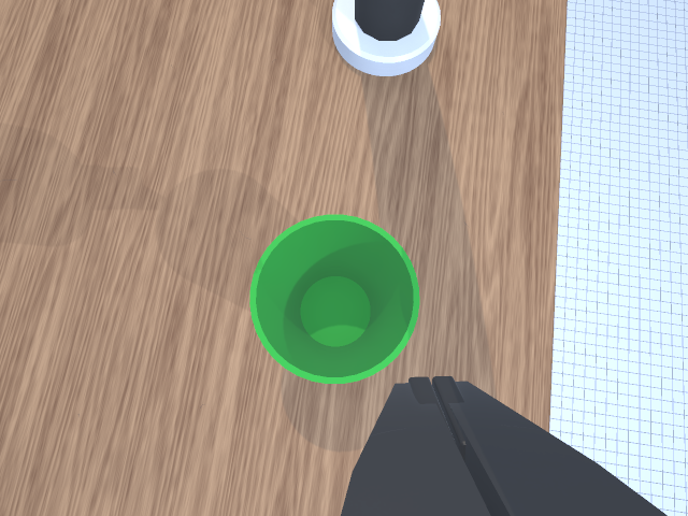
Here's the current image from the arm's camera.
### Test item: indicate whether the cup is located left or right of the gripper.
left

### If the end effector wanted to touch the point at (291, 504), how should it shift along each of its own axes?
left by 2.2 inches / down by 6.7 inches / forward by 4.8 inches

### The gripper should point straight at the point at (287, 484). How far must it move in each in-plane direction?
left by 2.3 inches / down by 6.2 inches

